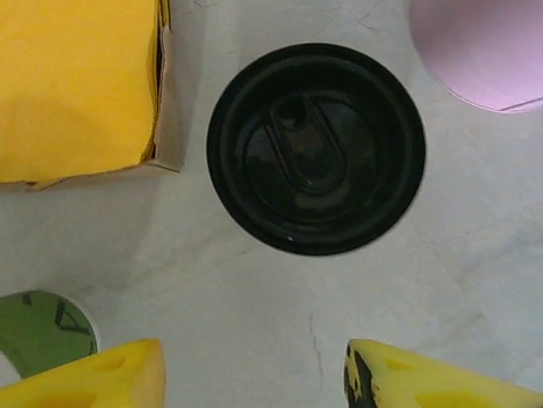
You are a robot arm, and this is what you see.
(1) is the camera less than 20 inches away from the black lid at (x=315, y=148)
Answer yes or no.
Solution: Yes
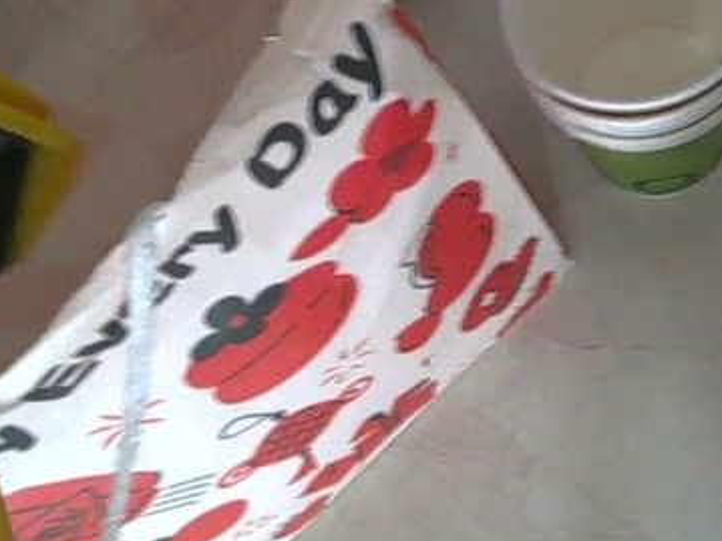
(2) is the camera less than 10 inches away from the takeout coffee cup at (x=642, y=29)
Answer yes or no.
Solution: No
